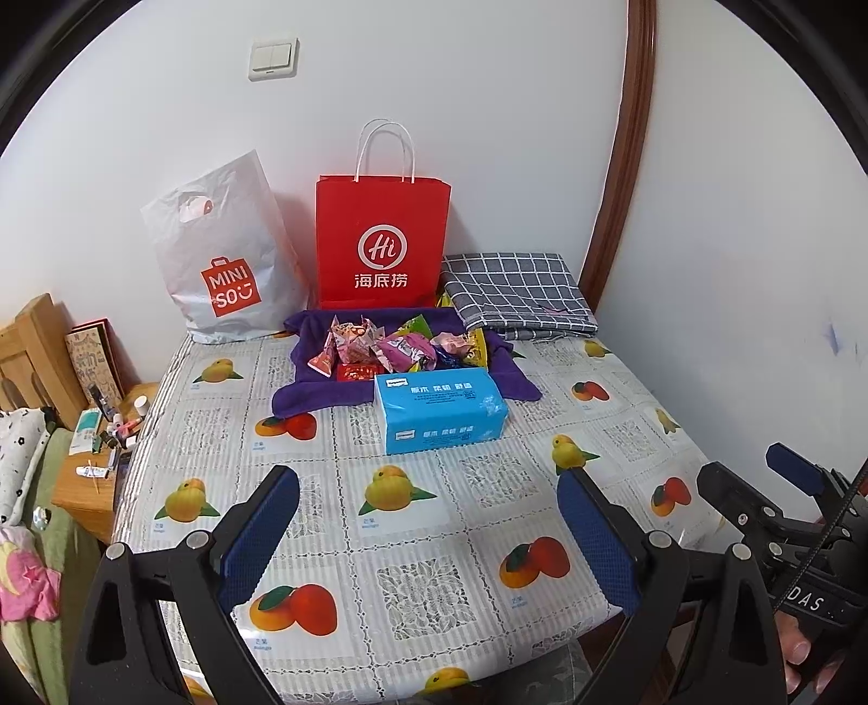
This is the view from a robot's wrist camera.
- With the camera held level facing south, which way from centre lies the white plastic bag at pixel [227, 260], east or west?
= east
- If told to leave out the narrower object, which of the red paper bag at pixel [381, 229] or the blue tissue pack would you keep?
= the red paper bag
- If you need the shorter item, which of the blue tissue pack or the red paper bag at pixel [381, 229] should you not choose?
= the red paper bag
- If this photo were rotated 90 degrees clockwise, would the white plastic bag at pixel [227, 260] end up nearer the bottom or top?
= top
